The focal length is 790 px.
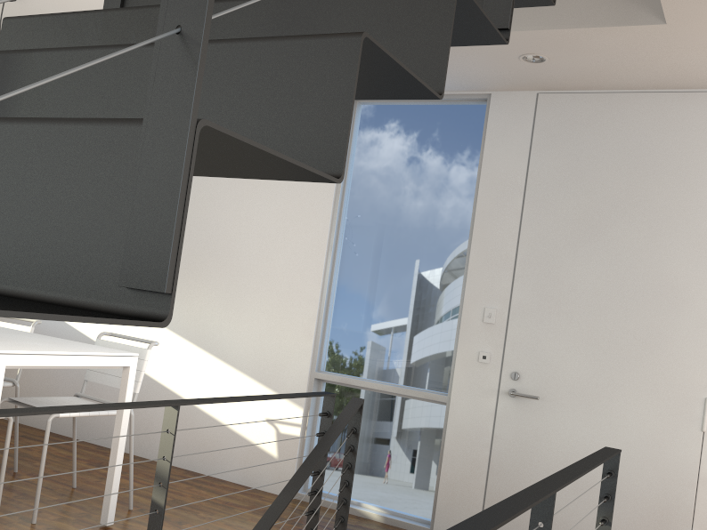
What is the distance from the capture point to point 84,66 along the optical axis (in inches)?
21.8

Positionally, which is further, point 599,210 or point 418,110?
point 418,110

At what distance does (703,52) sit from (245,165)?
2.79 m

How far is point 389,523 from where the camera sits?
391cm

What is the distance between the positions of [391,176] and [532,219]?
819 millimetres

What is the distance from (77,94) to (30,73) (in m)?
0.10

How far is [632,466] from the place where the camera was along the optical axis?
3.43 meters

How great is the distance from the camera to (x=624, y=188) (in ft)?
11.7

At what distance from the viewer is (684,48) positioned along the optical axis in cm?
306

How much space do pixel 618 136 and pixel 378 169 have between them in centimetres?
123

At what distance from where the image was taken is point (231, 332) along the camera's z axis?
445 centimetres

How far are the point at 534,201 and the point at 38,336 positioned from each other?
235cm

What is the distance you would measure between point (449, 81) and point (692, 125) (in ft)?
3.66

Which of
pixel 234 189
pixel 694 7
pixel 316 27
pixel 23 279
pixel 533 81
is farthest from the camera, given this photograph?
pixel 234 189

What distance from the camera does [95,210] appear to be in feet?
2.19

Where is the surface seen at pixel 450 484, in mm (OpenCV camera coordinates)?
(464, 1055, 3783)

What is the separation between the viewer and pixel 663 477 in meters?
3.37

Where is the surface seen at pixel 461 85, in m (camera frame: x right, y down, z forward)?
(0.53, -0.88, 3.90)

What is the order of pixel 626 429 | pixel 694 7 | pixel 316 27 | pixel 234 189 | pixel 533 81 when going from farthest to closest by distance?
pixel 234 189 → pixel 533 81 → pixel 626 429 → pixel 694 7 → pixel 316 27

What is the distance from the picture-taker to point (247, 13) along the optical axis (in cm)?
124

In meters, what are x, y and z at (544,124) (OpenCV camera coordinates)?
(0.90, -0.66, 3.78)

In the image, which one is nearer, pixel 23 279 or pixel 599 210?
pixel 23 279

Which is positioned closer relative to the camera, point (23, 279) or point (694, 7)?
point (23, 279)
